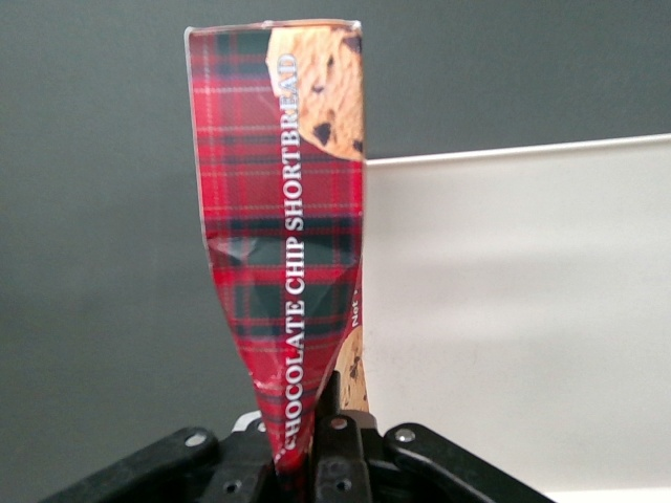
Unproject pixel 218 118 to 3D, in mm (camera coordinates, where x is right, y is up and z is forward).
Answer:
(-25, 29, 86)

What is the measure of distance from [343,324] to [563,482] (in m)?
0.31

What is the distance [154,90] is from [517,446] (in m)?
0.36

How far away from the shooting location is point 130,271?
298 mm

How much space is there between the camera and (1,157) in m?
0.28

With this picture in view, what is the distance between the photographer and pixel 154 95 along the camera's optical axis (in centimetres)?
27.4

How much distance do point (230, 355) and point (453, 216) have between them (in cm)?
19.3

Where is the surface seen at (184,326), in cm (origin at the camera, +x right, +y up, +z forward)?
(-11.6, -5.2, 30.4)

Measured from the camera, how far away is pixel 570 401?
0.29 meters

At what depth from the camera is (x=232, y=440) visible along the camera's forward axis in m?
0.11

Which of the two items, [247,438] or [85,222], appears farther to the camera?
[85,222]

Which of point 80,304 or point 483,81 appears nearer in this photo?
point 483,81

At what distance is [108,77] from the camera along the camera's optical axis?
27.3 cm

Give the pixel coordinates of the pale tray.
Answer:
(524,314)

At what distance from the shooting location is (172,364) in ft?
1.02

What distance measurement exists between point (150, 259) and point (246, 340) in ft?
0.77

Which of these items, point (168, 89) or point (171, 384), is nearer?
point (168, 89)

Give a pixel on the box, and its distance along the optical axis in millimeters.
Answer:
(282, 230), 89 millimeters

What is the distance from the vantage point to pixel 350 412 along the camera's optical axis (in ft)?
0.44
